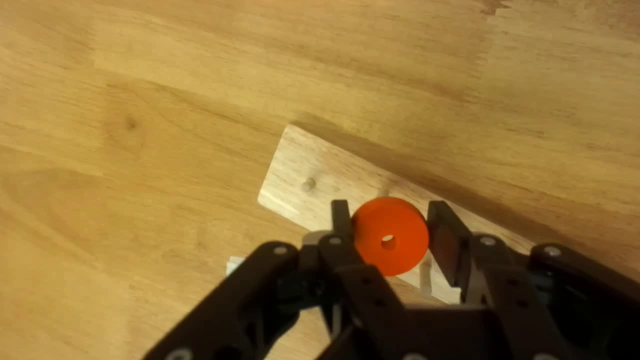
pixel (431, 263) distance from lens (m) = 0.211
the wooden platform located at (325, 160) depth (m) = 0.216
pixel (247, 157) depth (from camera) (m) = 0.237
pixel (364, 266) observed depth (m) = 0.103
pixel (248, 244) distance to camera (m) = 0.249
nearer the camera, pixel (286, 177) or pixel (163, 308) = pixel (286, 177)
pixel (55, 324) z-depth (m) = 0.311
